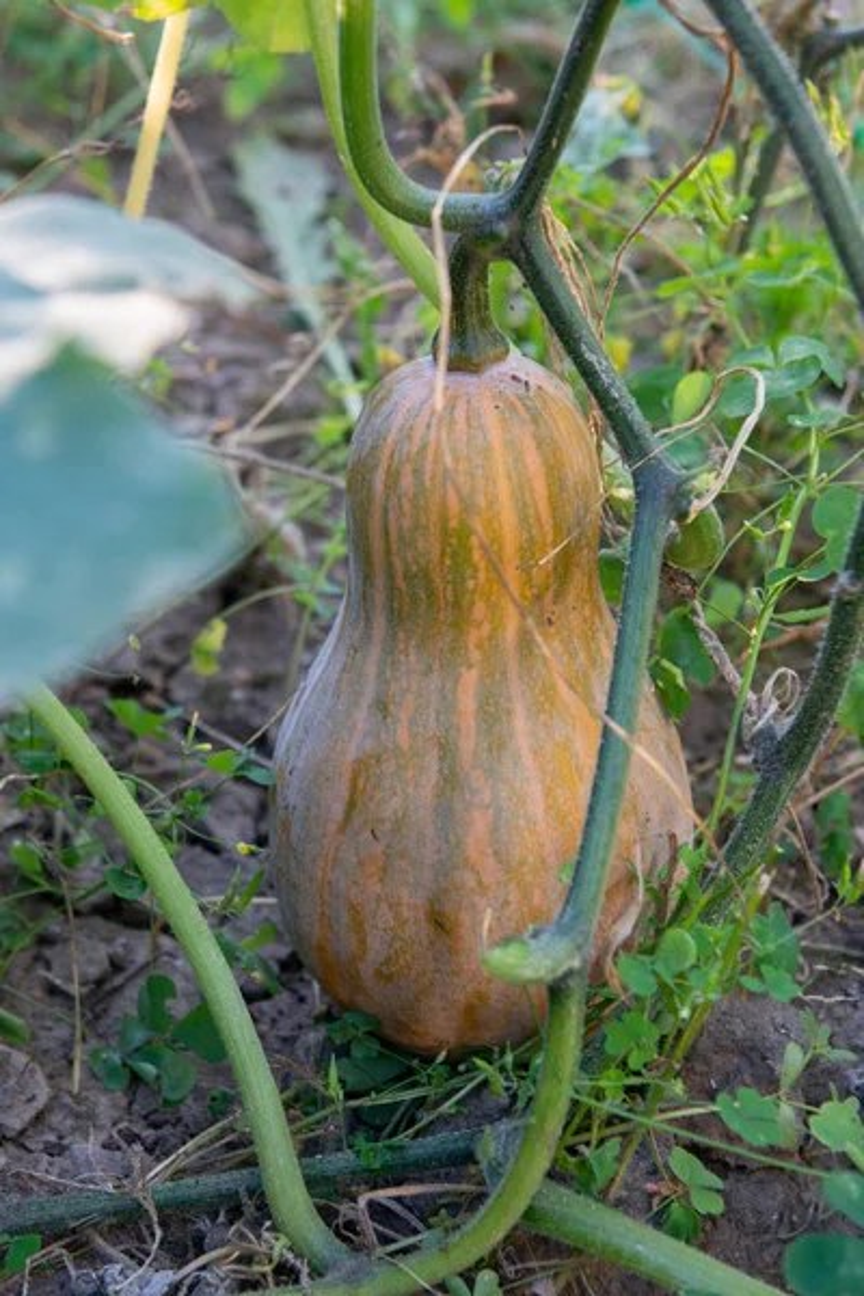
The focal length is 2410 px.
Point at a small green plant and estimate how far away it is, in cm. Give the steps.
Location: (158, 1044)
Edges: (100, 1078), (210, 1014)
Size in pixels = sqrt((210 - 100)^2 + (1078 - 1014)^2) = 127 px
Actual size: about 4.3 cm
Depth = focal length * actual size / size in pixels = 2410 * 4.3 / 127 = 81.6 cm
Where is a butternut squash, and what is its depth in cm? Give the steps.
Location: (461, 711)
Edges: (428, 1048), (500, 361)
Size in pixels = sqrt((500 - 428)^2 + (1048 - 361)^2) = 691 px
Actual size: about 21.9 cm
Depth = focal length * actual size / size in pixels = 2410 * 21.9 / 691 = 76.4 cm
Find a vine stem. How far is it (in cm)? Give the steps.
Location: (208, 979)
Edges: (39, 685), (333, 1260)
Size in pixels = sqrt((333 - 39)^2 + (1260 - 685)^2) = 646 px
Actual size: about 19.8 cm
Depth = focal length * actual size / size in pixels = 2410 * 19.8 / 646 = 73.9 cm
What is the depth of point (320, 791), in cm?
78.4
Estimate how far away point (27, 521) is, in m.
0.530
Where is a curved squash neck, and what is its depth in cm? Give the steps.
Location: (471, 314)
Edges: (463, 238), (476, 372)
Size in pixels = sqrt((476 - 463)^2 + (372 - 238)^2) = 135 px
Actual size: about 4.2 cm
Depth = focal length * actual size / size in pixels = 2410 * 4.2 / 135 = 75.0 cm
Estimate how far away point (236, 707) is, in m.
1.029
